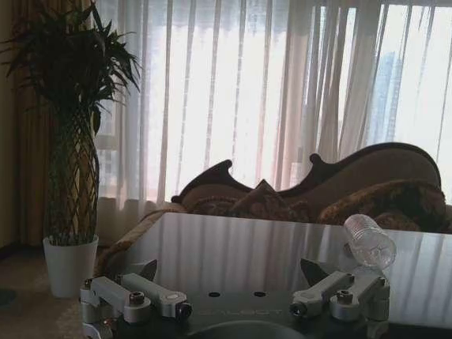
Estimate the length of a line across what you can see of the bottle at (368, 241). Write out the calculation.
Real size ≈ 6.3 cm
Edges: (353, 255), (382, 229)
Apparent size = √((382 − 353)² + (255 − 229)²) = 39 px
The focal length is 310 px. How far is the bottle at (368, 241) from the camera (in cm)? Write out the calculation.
Depth = focal length × real size ÷ apparent size = 310 × 6.3 ÷ 39 = 50.1 cm
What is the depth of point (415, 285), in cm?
42.3
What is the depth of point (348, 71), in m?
2.514
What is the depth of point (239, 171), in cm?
265.1
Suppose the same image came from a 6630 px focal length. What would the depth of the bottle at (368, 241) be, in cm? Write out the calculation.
Depth = focal length × real size ÷ apparent size = 6630 × 6.3 ÷ 39 = 1071.0 cm
